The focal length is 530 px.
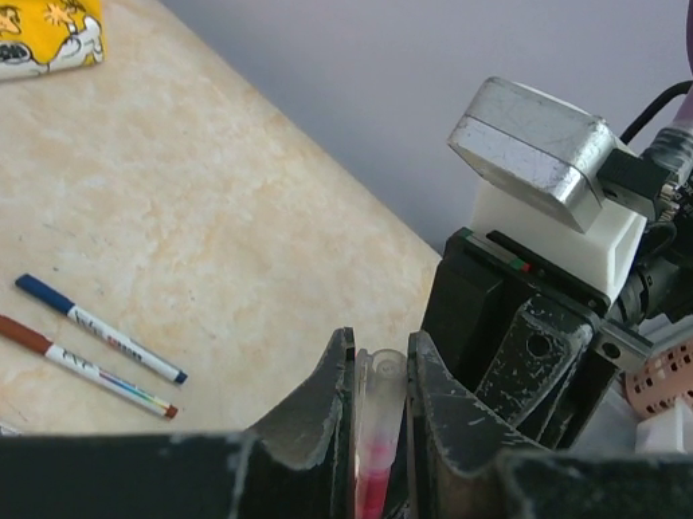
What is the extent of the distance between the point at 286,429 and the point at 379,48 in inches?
27.00

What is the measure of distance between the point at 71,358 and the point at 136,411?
5.9 centimetres

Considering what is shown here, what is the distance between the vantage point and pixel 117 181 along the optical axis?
1.677ft

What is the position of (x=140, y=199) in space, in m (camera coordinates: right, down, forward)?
(-0.195, -0.057, 0.513)

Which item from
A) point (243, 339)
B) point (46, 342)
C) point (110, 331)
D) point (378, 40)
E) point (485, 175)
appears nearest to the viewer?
point (485, 175)

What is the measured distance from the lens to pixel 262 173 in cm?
63.7

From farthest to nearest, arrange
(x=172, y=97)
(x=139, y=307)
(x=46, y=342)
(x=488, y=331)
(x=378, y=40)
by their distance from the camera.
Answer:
(x=378, y=40)
(x=172, y=97)
(x=139, y=307)
(x=46, y=342)
(x=488, y=331)

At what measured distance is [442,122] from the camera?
70.9 cm

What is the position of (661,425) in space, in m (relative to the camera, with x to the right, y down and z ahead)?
(0.466, 0.246, 0.733)

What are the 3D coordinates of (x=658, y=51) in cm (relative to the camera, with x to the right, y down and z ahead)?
(35.7, -23.8, 57.8)

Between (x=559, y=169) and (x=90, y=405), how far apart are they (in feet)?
1.200

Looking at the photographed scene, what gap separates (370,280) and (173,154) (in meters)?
0.259

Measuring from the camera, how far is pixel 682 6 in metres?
0.550

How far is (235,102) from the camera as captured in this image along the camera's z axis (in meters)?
0.691

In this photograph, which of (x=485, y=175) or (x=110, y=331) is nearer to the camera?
(x=485, y=175)

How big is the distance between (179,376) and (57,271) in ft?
0.414

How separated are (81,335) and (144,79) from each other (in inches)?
13.31

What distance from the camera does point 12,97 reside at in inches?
19.71

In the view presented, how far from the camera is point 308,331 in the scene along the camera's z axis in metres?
0.533

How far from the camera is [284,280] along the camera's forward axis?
555 millimetres

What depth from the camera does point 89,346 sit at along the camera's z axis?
0.405 meters

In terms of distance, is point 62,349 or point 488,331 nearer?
point 488,331

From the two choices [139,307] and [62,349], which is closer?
[62,349]
